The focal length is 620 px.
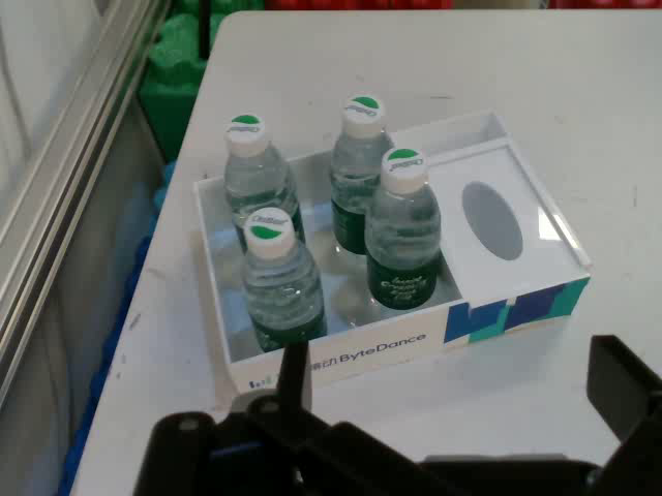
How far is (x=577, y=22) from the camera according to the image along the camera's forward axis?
79.4 cm

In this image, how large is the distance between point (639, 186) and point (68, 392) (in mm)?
786

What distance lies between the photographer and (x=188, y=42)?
0.917 m

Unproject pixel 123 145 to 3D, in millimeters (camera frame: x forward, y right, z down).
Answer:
(1030, -340, -168)

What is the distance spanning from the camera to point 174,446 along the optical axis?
11.4 centimetres

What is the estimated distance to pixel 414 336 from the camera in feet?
1.687

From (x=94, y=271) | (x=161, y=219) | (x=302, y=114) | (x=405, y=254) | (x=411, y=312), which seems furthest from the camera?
(x=94, y=271)

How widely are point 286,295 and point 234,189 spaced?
10.4 cm

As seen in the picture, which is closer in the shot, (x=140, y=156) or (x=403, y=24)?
(x=403, y=24)

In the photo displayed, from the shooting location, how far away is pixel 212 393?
549 millimetres

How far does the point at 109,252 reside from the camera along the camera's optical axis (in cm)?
100.3

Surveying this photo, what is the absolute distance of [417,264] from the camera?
0.483 metres

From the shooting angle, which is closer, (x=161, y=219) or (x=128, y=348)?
(x=128, y=348)

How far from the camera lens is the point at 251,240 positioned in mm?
405

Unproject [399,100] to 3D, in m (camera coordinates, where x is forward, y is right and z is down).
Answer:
(0.739, 0.080, -0.173)

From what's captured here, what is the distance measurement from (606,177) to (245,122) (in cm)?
39.3

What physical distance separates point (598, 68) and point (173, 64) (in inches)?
22.26

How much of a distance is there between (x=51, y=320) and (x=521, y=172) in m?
0.638

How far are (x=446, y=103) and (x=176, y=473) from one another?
0.675 metres

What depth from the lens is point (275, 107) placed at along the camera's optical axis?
751 mm

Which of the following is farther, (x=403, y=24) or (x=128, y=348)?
(x=403, y=24)

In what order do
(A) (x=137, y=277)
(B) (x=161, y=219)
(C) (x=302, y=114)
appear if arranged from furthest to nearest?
(A) (x=137, y=277) > (C) (x=302, y=114) > (B) (x=161, y=219)

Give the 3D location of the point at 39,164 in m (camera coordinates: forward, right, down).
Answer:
(0.749, -0.346, -0.098)
